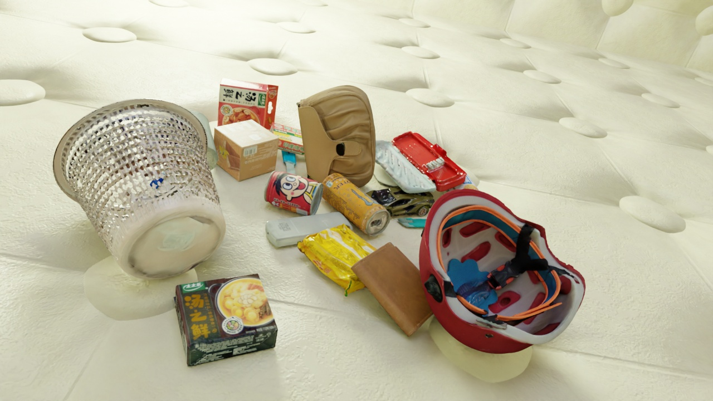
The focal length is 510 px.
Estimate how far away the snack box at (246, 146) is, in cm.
102.9
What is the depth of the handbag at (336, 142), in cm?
100.6
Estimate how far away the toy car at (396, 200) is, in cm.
100.6
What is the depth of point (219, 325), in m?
0.66
